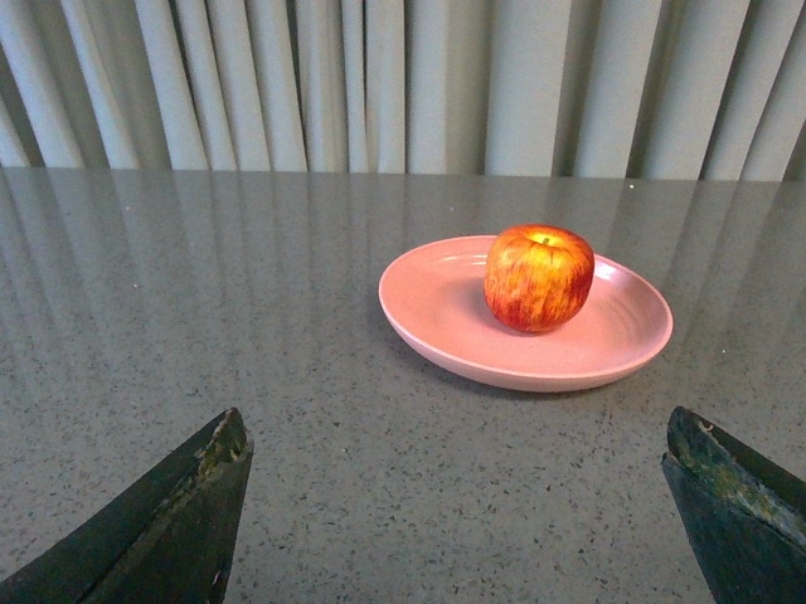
Input: Sliding the camera sideways to get the apple located at [538, 271] out of the shot quickest, which way should it move, right or left?
A: left
B: right
Output: A
Input: Coming at the apple located at [538, 271] from the side nearest the gripper: is that from the left or right in the image?
A: left
B: right
Output: A
